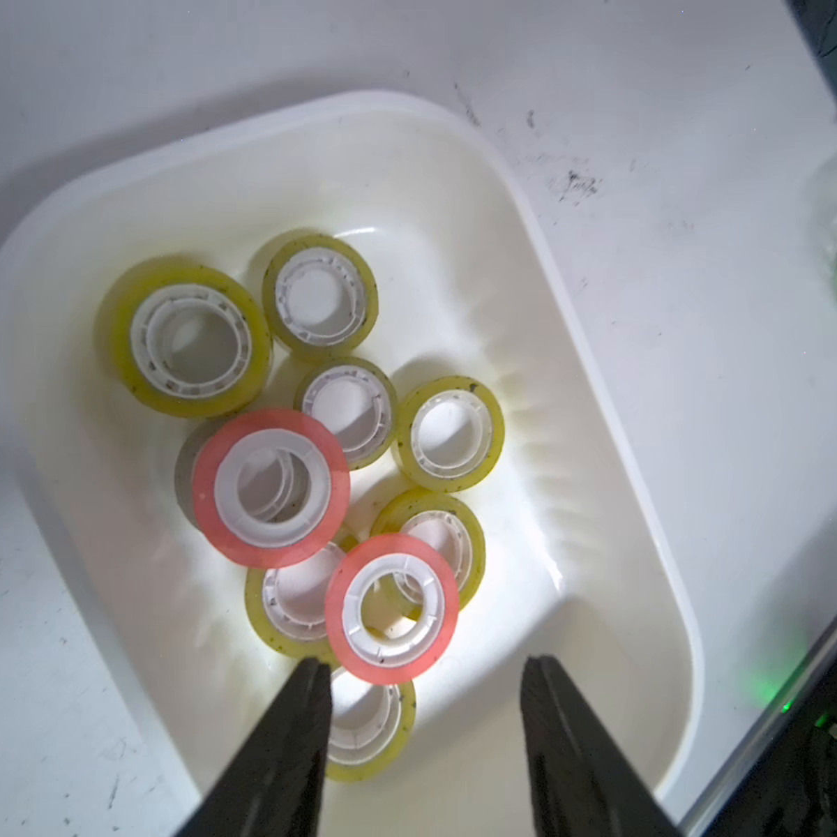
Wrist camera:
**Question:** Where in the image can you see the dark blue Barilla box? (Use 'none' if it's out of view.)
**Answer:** none

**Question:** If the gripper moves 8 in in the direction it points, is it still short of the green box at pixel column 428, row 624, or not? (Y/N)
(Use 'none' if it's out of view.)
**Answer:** none

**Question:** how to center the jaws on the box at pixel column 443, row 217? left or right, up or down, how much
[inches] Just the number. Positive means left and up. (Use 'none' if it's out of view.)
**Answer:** -0.2, 2.6

